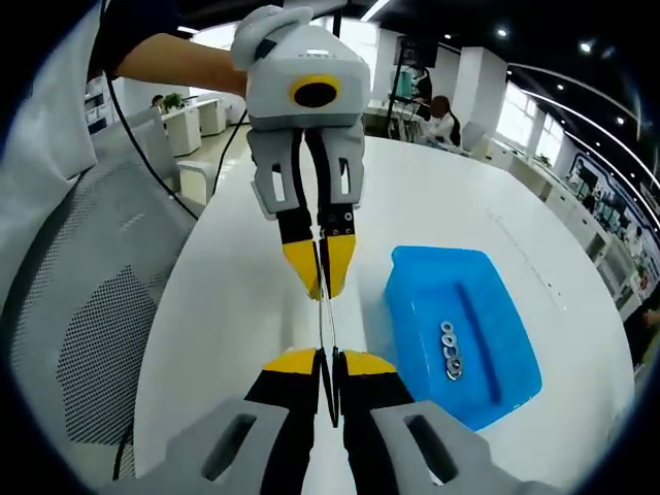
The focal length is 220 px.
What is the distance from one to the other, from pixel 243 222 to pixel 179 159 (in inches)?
128.60

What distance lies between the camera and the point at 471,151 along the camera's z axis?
1.84m

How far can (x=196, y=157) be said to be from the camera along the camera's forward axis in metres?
2.41

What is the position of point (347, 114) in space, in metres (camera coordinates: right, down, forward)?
(0.010, -0.090, 0.122)

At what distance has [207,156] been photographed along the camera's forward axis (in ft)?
7.93

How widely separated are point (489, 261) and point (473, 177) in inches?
20.85

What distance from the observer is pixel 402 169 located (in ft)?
1.61

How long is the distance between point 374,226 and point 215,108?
4.16 meters

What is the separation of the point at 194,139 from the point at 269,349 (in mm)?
3638

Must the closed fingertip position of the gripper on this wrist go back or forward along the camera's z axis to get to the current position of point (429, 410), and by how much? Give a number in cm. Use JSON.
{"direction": "back", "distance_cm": 7.4}

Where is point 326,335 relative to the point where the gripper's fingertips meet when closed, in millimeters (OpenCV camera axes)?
(-9, 11, 56)

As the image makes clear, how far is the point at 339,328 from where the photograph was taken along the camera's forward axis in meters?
0.19

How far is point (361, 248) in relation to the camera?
269 mm

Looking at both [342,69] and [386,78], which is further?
[386,78]

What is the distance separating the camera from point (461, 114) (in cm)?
291.7

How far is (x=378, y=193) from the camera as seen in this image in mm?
382

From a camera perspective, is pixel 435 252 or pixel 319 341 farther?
pixel 435 252

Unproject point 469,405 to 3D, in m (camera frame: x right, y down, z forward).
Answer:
(0.124, 0.138, 0.130)

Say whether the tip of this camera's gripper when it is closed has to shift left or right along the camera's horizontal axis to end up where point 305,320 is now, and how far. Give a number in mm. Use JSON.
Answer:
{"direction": "left", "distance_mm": 28}

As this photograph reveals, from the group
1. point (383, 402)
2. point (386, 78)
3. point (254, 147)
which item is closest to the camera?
point (383, 402)

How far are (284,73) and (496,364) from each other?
0.29m

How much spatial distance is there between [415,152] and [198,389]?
787 mm

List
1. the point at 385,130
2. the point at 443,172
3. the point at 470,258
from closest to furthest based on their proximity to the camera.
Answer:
the point at 470,258 < the point at 443,172 < the point at 385,130

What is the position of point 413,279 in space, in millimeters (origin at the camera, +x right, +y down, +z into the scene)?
(88, 30, 222)

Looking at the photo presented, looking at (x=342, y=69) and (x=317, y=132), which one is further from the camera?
(x=317, y=132)

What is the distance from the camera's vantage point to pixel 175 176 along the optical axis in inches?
32.19

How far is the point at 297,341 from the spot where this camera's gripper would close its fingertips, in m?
0.06
